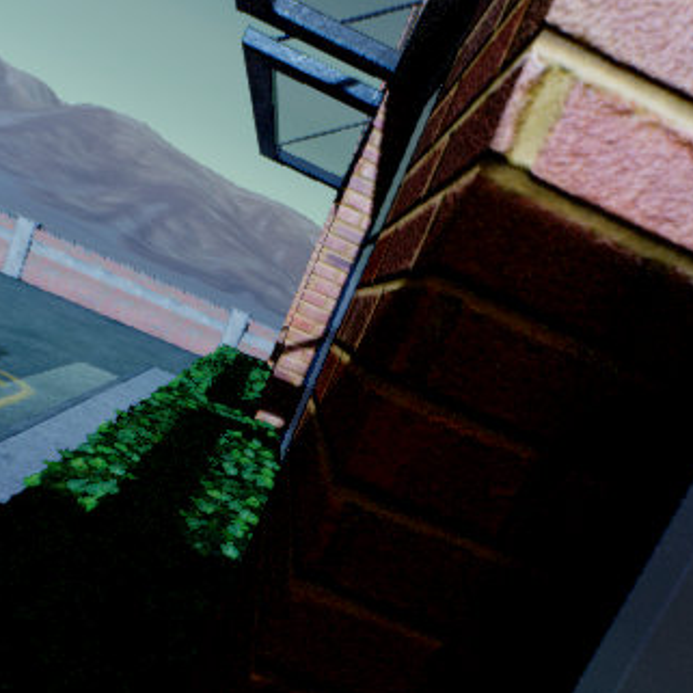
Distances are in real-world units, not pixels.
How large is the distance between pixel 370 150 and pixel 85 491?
3.91 m

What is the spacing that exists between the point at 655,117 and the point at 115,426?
11.4ft

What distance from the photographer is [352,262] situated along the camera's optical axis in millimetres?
5786

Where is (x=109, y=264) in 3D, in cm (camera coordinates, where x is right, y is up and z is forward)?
(-641, 205, 1894)

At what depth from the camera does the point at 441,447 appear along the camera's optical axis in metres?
0.70

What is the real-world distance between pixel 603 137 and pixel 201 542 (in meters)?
2.29

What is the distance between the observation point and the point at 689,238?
2.34 ft

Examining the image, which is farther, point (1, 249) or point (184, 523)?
point (1, 249)

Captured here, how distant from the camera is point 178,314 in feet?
62.9

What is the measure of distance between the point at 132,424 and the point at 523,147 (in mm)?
3592

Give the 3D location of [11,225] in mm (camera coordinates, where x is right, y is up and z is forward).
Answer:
(-8860, 3034, 18672)

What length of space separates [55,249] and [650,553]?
20.1 m

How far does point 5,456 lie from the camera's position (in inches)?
219

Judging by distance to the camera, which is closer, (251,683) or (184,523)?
(251,683)

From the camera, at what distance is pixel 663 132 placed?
704 mm

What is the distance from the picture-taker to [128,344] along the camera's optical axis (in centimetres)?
1559

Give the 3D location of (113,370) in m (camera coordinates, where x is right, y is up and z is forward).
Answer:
(-4.06, -0.47, 11.89)

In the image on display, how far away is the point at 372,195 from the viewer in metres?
5.77

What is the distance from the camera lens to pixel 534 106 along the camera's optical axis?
69cm

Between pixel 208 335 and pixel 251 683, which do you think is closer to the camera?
pixel 251 683

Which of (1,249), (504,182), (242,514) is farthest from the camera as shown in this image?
(1,249)

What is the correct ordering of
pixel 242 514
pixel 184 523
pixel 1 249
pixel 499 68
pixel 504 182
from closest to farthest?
pixel 504 182 → pixel 499 68 → pixel 184 523 → pixel 242 514 → pixel 1 249

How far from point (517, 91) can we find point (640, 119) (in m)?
0.12
